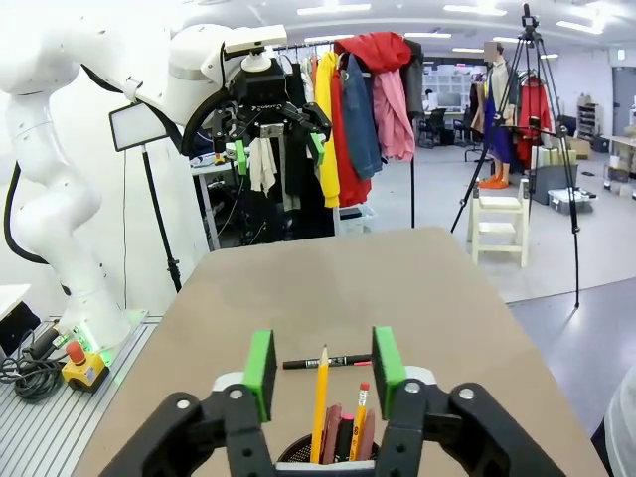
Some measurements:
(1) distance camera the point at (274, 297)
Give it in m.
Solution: Roughly 0.65 m.
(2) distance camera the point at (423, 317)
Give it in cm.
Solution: Roughly 54 cm.
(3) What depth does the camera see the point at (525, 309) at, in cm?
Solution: Roughly 199 cm.
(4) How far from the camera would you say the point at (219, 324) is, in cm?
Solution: Roughly 59 cm.
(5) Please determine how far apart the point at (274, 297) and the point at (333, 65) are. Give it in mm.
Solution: Roughly 1369 mm.
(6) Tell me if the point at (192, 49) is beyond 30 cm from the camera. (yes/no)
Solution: Yes.
